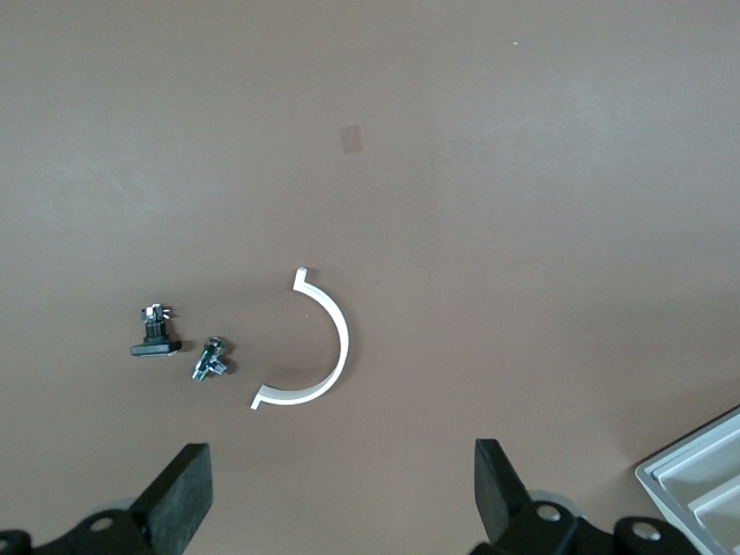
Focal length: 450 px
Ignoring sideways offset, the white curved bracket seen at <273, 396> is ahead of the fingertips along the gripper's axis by 40 cm.
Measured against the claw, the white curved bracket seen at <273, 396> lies left.
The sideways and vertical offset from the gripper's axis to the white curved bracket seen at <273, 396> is 12 cm left and 12 cm down.
